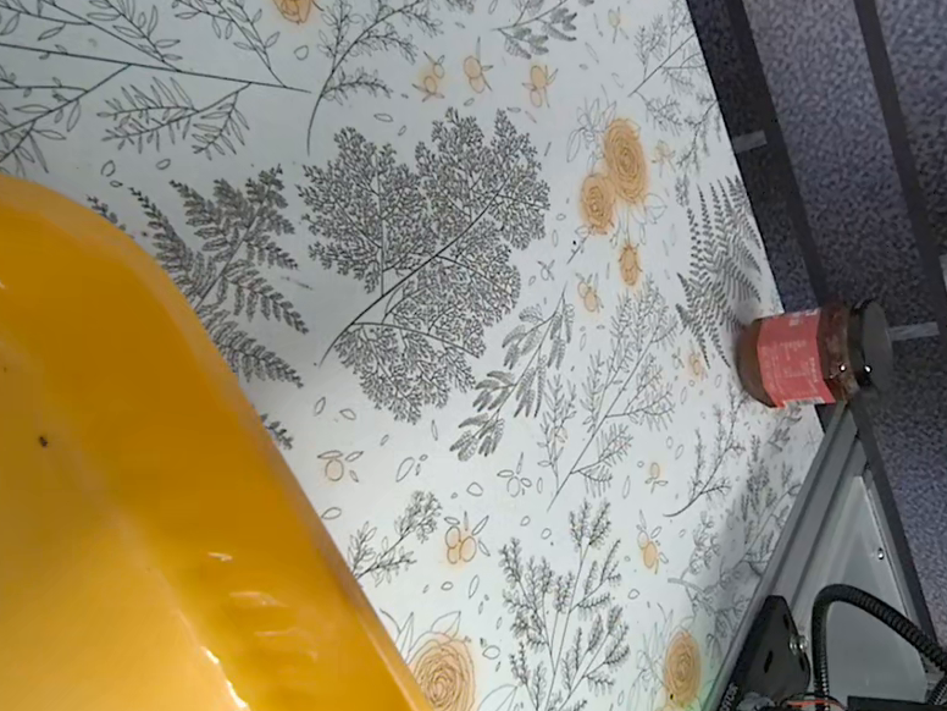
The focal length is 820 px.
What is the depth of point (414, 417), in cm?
32.1
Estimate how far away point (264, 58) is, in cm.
28.5
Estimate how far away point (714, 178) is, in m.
0.545
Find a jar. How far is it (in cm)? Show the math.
Location: (814, 354)
Edge pixels: (738, 359), (889, 348)
Size in the image = √((889 − 738)² + (359 − 348)²) = 151 px
True size ≈ 9.0 cm
Depth = focal length × true size / size in the image = 820 × 9.0 / 151 = 48.9 cm
